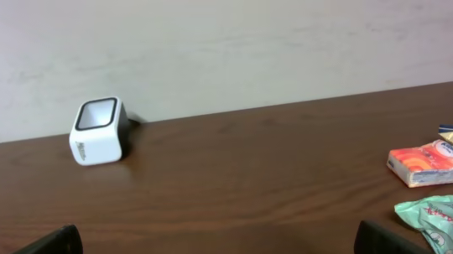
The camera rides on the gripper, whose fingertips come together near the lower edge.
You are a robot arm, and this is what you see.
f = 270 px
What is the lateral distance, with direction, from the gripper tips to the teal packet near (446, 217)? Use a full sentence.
The left/right gap between the gripper fingers and the teal packet near (446, 217) measures 0.220 meters right.
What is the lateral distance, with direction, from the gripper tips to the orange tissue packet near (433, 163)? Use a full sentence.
With respect to the gripper tips, the lateral displacement of the orange tissue packet near (433, 163) is 0.274 meters right.
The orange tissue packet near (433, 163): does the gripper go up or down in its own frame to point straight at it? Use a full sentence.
In the gripper's own frame, pointing straight at the orange tissue packet near (433, 163) requires the gripper to move down.
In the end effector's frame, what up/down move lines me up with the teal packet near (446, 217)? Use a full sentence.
The up/down offset of the teal packet near (446, 217) from the tool axis, in the end effector's frame, is 0.094 meters down.
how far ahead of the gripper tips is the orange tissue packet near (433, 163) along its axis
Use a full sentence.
Depth-wise, along the approach, the orange tissue packet near (433, 163) lies in front of the fingers by 0.231 meters.
